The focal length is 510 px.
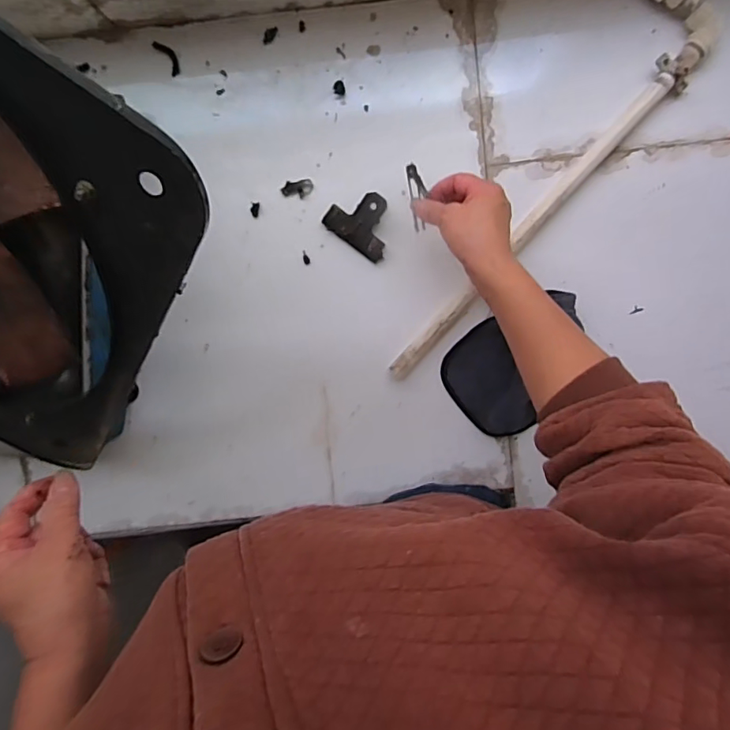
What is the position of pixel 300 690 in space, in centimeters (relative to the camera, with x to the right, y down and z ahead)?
(-2.5, 13.1, 21.5)

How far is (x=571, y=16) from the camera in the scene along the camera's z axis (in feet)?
1.81

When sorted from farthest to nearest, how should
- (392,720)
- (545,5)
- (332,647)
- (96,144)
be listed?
(545,5) → (96,144) → (332,647) → (392,720)

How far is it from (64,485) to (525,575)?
0.34 metres

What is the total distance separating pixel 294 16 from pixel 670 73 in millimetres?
427

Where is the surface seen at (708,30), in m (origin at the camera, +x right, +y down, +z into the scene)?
(0.381, -0.371, 0.522)

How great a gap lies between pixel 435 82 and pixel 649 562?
55.1 cm

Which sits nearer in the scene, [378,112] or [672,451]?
[672,451]

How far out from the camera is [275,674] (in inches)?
8.78

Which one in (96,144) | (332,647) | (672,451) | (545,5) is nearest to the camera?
(332,647)

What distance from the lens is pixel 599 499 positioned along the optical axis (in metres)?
0.27

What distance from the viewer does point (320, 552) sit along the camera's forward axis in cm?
26.6

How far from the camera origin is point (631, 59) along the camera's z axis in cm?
54.6

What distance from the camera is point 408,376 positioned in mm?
625

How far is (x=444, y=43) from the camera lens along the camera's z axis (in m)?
0.56

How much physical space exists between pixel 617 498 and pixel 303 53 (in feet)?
1.84

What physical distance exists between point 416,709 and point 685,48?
2.247 ft

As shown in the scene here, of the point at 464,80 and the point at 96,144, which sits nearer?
the point at 96,144

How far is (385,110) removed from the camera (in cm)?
58.0

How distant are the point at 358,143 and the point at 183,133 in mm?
202

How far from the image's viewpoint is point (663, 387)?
1.185 ft

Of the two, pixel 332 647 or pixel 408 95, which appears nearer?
pixel 332 647

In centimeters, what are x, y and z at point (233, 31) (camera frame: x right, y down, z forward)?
(-14.8, -38.3, 57.1)
